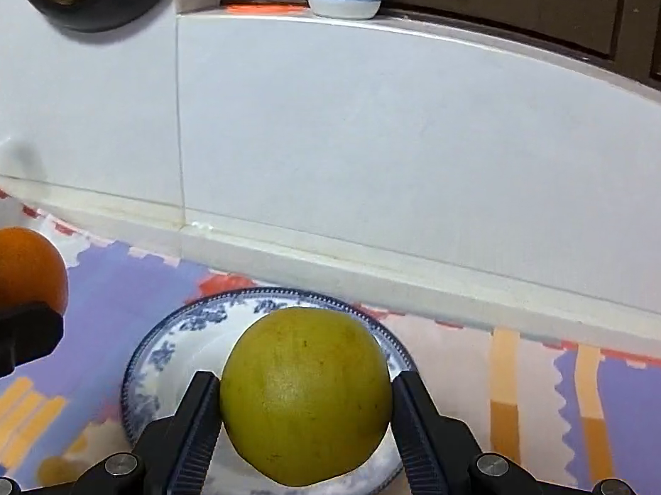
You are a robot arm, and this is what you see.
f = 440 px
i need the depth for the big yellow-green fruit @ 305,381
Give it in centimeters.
10.3 cm

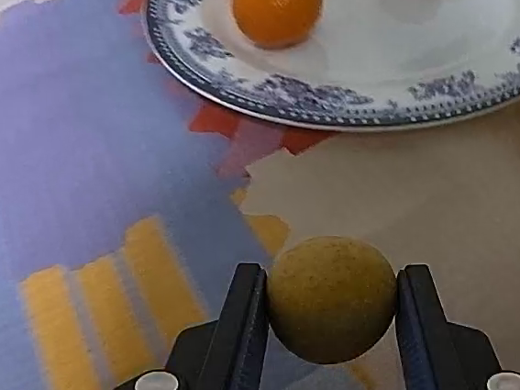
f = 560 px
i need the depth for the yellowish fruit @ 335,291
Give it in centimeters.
11.1 cm

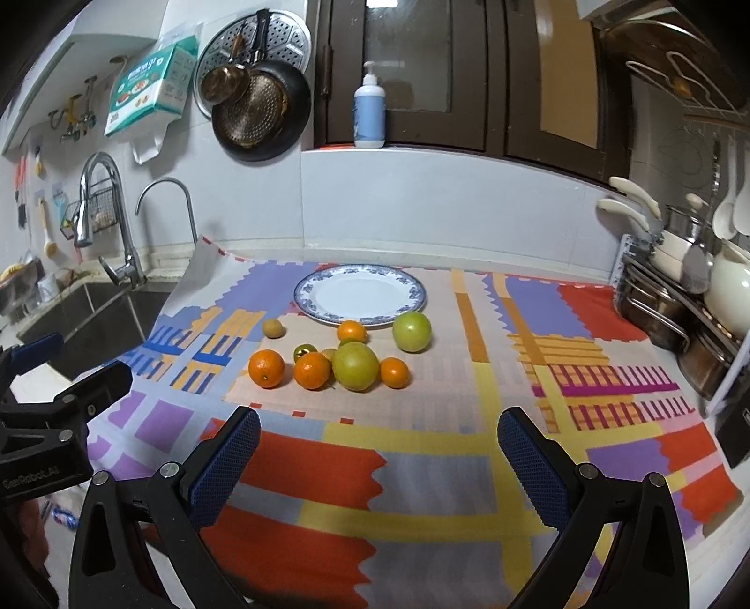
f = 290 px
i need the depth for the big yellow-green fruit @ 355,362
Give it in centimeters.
28.7 cm

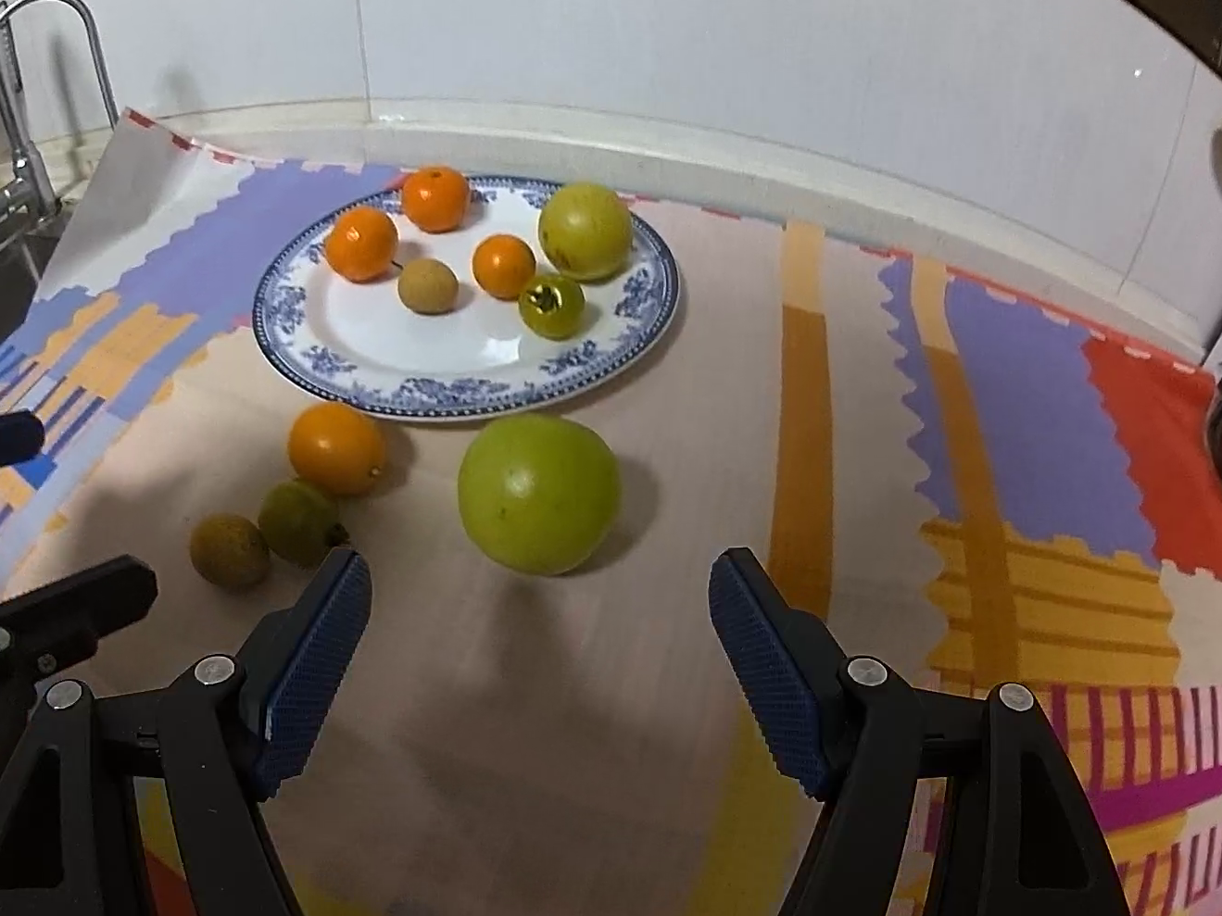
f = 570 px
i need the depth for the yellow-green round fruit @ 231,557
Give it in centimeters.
15.8 cm

